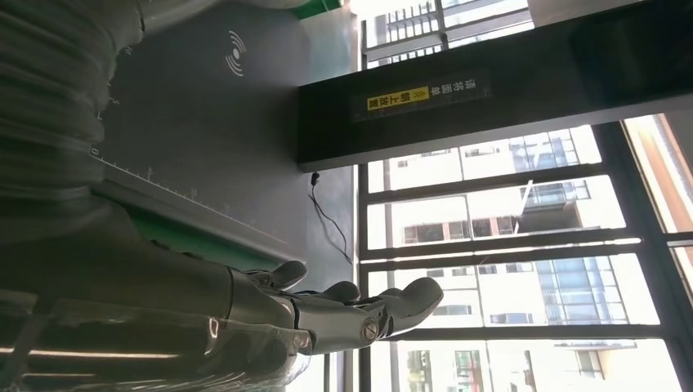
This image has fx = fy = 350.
[request] depth of the surface at (x=182, y=246)
Use mm.
[reply] 296 millimeters.
